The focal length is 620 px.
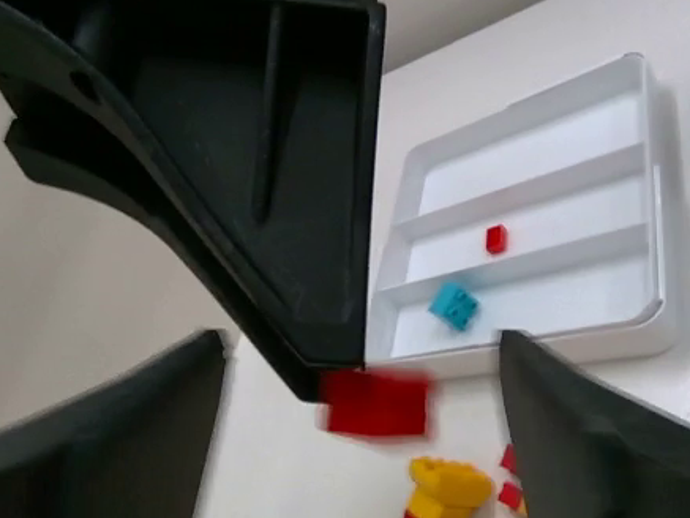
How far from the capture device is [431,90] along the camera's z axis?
2.590ft

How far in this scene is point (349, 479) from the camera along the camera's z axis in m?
0.546

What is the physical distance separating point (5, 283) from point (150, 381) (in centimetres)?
56.6

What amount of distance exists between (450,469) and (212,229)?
0.357 m

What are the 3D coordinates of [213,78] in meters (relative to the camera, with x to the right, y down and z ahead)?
(-0.030, -0.041, 0.143)

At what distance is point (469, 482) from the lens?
43.3cm

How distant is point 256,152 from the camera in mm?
136

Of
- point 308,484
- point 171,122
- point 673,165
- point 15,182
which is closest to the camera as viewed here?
point 171,122

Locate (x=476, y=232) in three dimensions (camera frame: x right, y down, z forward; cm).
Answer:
(12.8, -2.5, 59.7)

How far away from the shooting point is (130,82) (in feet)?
0.458

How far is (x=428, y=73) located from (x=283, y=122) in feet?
2.377

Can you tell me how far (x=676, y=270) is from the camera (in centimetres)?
43.7

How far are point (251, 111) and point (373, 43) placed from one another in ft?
0.101

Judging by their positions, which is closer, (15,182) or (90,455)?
(90,455)

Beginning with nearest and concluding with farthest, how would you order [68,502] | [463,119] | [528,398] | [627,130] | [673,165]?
1. [68,502]
2. [528,398]
3. [673,165]
4. [627,130]
5. [463,119]

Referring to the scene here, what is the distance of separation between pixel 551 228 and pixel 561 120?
130mm

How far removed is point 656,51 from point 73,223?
601mm

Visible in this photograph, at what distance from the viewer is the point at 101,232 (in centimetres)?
67.6

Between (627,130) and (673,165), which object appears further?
(627,130)

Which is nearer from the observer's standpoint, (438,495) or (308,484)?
(438,495)

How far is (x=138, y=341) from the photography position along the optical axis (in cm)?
68.6

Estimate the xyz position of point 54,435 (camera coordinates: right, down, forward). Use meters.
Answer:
(-0.040, 0.024, 0.086)

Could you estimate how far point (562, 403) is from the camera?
0.309 ft
